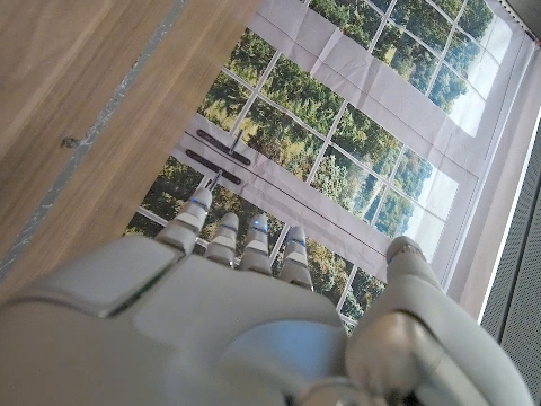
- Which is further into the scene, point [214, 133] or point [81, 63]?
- point [214, 133]
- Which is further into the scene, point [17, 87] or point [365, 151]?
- point [365, 151]
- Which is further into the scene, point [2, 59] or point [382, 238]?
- point [382, 238]
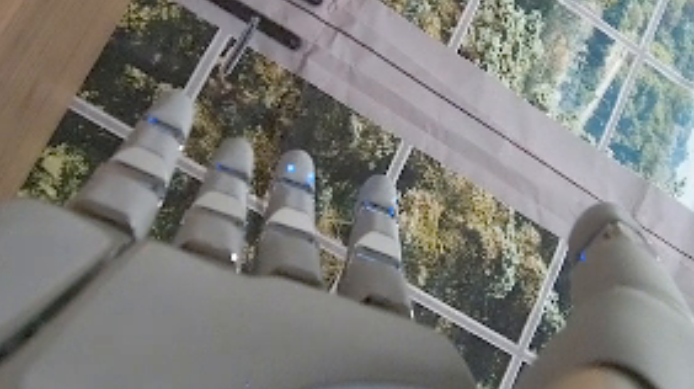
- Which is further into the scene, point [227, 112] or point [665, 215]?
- point [665, 215]
